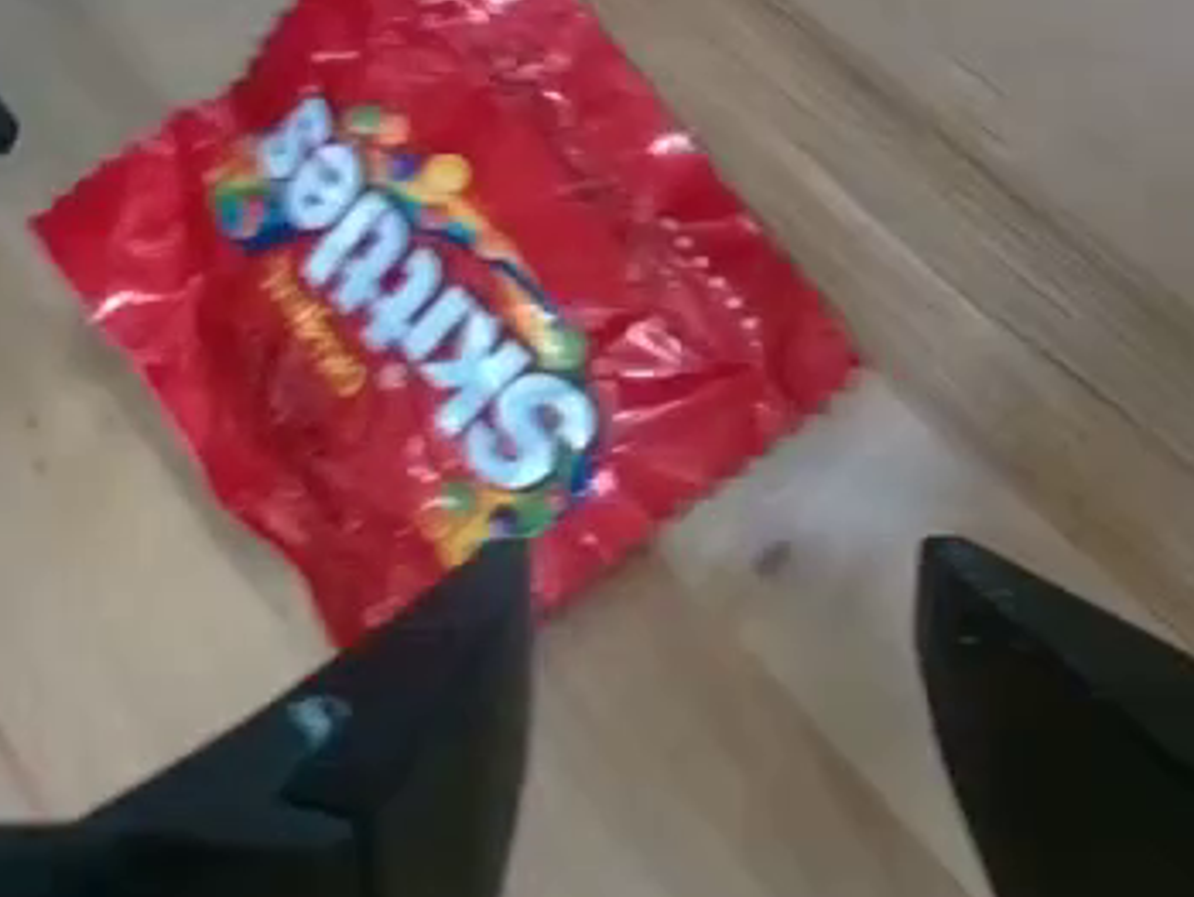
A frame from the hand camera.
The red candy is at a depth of 5 in.
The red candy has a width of 3 in.
